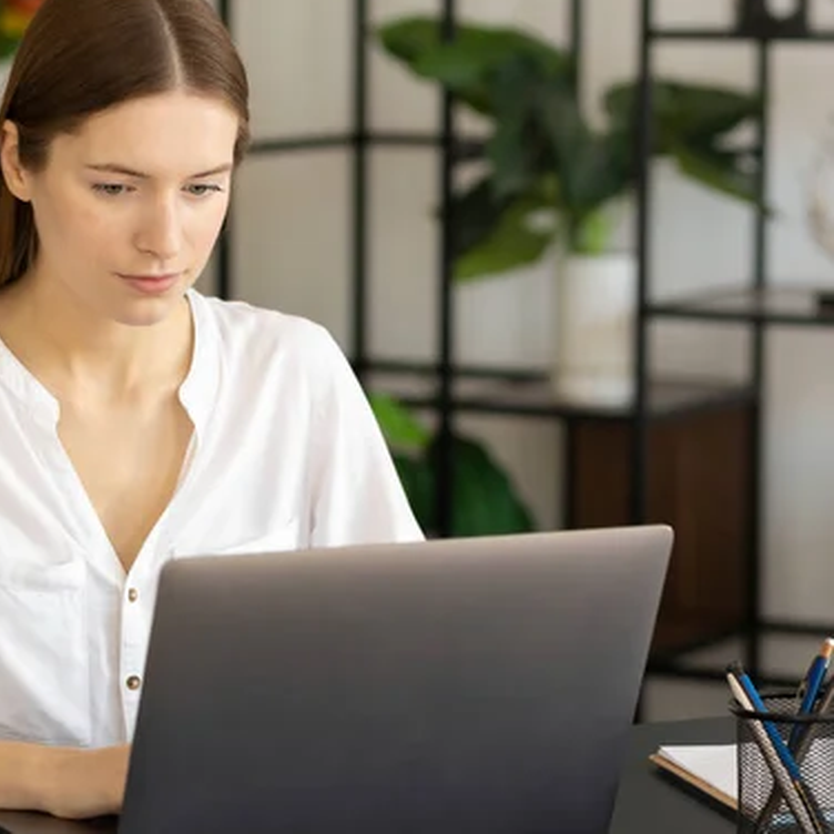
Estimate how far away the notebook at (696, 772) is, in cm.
231.8
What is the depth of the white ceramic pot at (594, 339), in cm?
521.1
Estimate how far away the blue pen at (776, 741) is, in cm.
202.6
